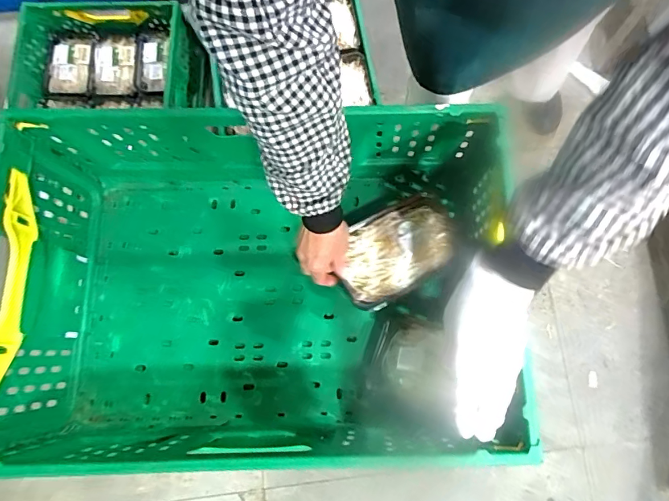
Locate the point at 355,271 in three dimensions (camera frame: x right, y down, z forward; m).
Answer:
(0.034, 0.031, 0.644)

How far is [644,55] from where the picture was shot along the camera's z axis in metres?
0.259

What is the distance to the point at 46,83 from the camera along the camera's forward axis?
1332 millimetres

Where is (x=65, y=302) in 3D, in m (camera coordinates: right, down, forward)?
(-0.388, 0.075, 0.678)

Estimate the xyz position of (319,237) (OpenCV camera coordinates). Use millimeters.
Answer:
(-16, -17, 551)

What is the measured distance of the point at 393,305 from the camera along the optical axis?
2.190 ft

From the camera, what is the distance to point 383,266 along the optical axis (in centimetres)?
62.8

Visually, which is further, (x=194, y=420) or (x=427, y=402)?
(x=194, y=420)

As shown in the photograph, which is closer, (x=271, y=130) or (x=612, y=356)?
(x=271, y=130)

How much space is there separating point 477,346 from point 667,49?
0.841 feet

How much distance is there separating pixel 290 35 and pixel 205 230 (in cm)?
45.4

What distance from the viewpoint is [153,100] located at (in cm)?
129.1

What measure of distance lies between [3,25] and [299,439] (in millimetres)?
1892

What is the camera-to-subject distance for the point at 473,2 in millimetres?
498

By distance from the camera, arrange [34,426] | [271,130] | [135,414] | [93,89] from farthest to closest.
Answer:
[93,89] → [135,414] → [34,426] → [271,130]

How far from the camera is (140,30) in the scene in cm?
130.6

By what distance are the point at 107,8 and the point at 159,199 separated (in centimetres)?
87.0

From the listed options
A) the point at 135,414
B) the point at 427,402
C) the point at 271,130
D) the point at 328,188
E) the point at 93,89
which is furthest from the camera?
the point at 93,89

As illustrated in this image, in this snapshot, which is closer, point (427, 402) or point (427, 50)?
point (427, 402)

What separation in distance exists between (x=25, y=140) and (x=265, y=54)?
16.01 inches

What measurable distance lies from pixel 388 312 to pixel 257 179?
306 millimetres

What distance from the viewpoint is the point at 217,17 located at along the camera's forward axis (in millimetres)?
313

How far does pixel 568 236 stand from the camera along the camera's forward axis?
31.7 cm
